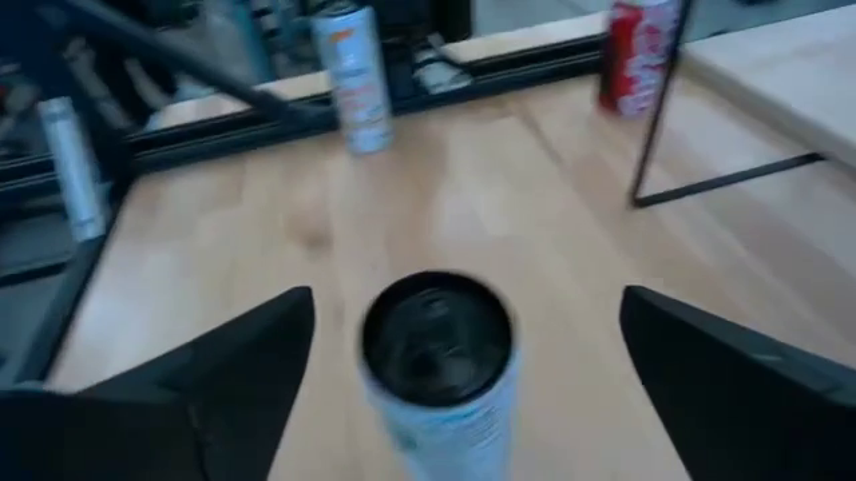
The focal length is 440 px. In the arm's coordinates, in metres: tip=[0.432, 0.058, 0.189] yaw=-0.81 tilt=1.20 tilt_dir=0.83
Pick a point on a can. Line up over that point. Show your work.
Can: pixel (438, 344)
Spot straight below the gripper: (482, 406)
Offset right in the image ≈ -0.015 m
Offset up in the image ≈ 0.022 m
Image right, in the arm's axes = (cos(yaw), sin(yaw)) = (cos(-0.81), sin(-0.81)) = (0.689, -0.724)
Image up, in the arm's axes = (-sin(yaw), cos(yaw)) = (0.724, 0.689)
Move = offset right · image right + offset up · image up = -0.015 · (0.689, -0.724) + 0.022 · (0.724, 0.689) = (0.006, 0.026) m
New position = tip + move = (0.432, 0.058) + (0.006, 0.026) = (0.438, 0.084) m
Length of the move = √(0.006² + 0.026²) = 0.027 m
Lined up before moving (within 0.02 m)? 0.027 ≥ 0.02, so no
